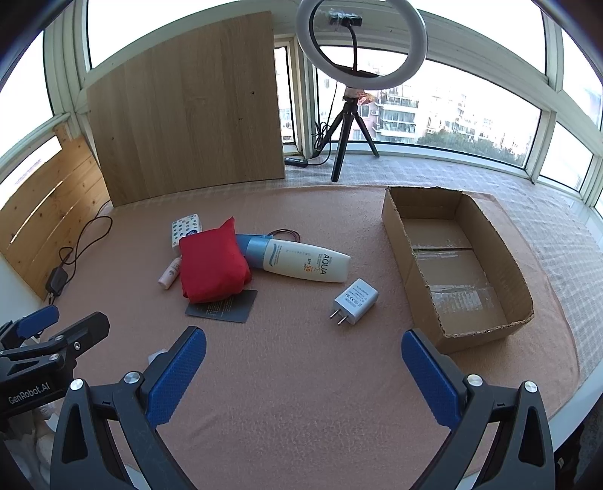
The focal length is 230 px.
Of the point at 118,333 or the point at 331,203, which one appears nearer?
the point at 118,333

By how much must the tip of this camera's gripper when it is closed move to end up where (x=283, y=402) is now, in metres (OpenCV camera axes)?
(-0.021, 0.113, 0.086)

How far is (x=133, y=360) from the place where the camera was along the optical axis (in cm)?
24.3

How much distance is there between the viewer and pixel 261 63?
1.119 feet

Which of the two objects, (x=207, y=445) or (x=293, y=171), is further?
(x=293, y=171)

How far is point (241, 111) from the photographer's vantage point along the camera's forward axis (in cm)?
40.9

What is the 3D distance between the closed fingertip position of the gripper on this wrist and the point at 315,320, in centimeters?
15.5

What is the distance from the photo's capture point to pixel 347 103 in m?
0.428

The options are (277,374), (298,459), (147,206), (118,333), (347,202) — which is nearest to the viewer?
(298,459)

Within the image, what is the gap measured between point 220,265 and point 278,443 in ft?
0.743

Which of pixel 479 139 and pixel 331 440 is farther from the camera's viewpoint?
pixel 479 139

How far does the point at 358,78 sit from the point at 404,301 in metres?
0.426

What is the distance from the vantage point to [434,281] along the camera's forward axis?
0.296m

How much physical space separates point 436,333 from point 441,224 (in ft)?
0.829

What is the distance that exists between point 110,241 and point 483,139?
1.145 metres

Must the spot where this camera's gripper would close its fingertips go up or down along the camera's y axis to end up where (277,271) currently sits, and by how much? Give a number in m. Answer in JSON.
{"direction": "up", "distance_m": 0.023}

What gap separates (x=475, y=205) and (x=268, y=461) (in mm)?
474

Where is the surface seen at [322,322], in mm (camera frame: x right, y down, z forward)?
(25, 74, 277)

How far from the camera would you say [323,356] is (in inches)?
9.79

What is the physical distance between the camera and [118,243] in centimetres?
41.4

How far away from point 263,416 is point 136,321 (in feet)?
0.786

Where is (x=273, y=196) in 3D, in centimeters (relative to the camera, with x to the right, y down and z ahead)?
(-5.9, -13.3, 46.0)

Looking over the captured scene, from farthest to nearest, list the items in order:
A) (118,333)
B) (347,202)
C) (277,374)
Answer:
(347,202) → (118,333) → (277,374)

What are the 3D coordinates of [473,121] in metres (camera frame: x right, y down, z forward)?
(0.549, -0.450, 0.490)

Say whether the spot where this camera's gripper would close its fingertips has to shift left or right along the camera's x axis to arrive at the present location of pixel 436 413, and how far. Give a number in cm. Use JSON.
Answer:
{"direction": "right", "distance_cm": 4.9}

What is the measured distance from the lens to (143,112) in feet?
1.245

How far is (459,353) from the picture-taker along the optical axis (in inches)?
8.92
